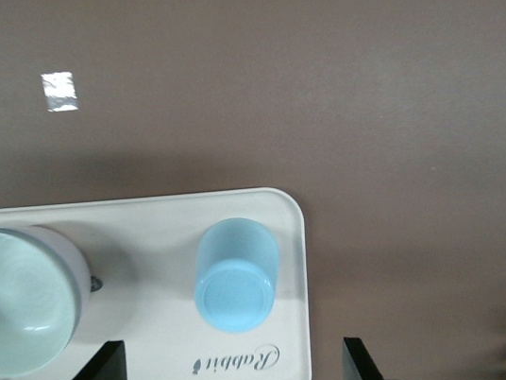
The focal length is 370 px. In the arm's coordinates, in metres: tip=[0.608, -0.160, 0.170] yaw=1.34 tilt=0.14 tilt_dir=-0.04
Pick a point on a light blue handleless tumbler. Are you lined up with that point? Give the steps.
Light blue handleless tumbler: pixel (236, 276)
Going straight down, the gripper lands at: (239, 269)
Error right in the picture ≈ -0.003 m
Error up in the picture ≈ -0.005 m
Picture right, in the arm's axes = (cos(yaw), sin(yaw)) = (cos(1.34), sin(1.34)) = (0.229, 0.973)
Picture up, in the arm's axes = (-sin(yaw), cos(yaw)) = (-0.973, 0.229)
Move = error right × picture right + error up × picture up = -0.003 × (0.229, 0.973) + (-0.005) × (-0.973, 0.229) = (0.004, -0.004) m
New position = tip + move = (0.608, -0.160) + (0.004, -0.004) = (0.612, -0.164) m
Distance to move = √(0.004² + (-0.004)²) = 0.006 m
Lined up (within 0.02 m)? 0.006 < 0.02, so yes
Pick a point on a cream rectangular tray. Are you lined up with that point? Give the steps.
Cream rectangular tray: pixel (171, 214)
Going straight down, the gripper lands at: (239, 269)
Error right in the picture ≈ -0.062 m
Error up in the picture ≈ 0.020 m
Picture right, in the arm's axes = (cos(yaw), sin(yaw)) = (cos(1.34), sin(1.34)) = (0.229, 0.973)
Picture up, in the arm's axes = (-sin(yaw), cos(yaw)) = (-0.973, 0.229)
Move = error right × picture right + error up × picture up = -0.062 × (0.229, 0.973) + 0.020 × (-0.973, 0.229) = (-0.034, -0.056) m
New position = tip + move = (0.608, -0.160) + (-0.034, -0.056) = (0.574, -0.216) m
Distance to move = √((-0.034)² + (-0.056)²) = 0.066 m
Lined up (within 0.02 m)? 0.066 ≥ 0.02, so no
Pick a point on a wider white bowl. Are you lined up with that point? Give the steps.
Wider white bowl: pixel (7, 302)
Going straight down, the gripper lands at: (239, 269)
Error right in the picture ≈ -0.210 m
Error up in the picture ≈ -0.051 m
Picture right, in the arm's axes = (cos(yaw), sin(yaw)) = (cos(1.34), sin(1.34)) = (0.229, 0.973)
Picture up, in the arm's axes = (-sin(yaw), cos(yaw)) = (-0.973, 0.229)
Move = error right × picture right + error up × picture up = -0.210 × (0.229, 0.973) + (-0.051) × (-0.973, 0.229) = (0.002, -0.216) m
New position = tip + move = (0.608, -0.160) + (0.002, -0.216) = (0.610, -0.376) m
Distance to move = √(0.002² + (-0.216)²) = 0.216 m
Lined up (within 0.02 m)? 0.216 ≥ 0.02, so no
